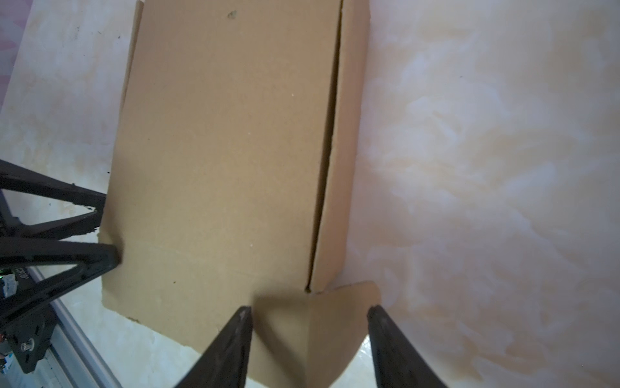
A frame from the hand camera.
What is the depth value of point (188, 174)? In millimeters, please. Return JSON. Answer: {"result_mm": 118}
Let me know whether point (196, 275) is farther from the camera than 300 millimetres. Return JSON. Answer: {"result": false}
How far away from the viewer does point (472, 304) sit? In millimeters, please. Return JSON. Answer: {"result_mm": 113}
